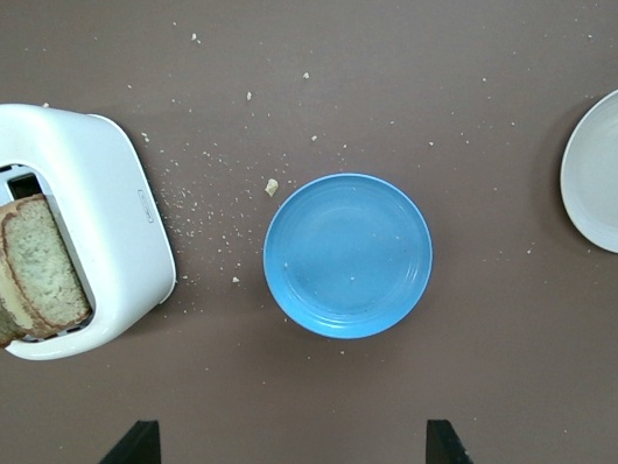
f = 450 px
The toaster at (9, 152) lies ahead of the gripper tips, along the gripper axis, by 0.212 m.
The blue plate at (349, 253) lies ahead of the gripper tips, along the gripper axis, by 0.387 m.
The left-right offset of the blue plate with respect to the end effector is 0.041 m right.
Lining the jaws up with the toaster requires a translation of 0.246 m left and 0.131 m up.
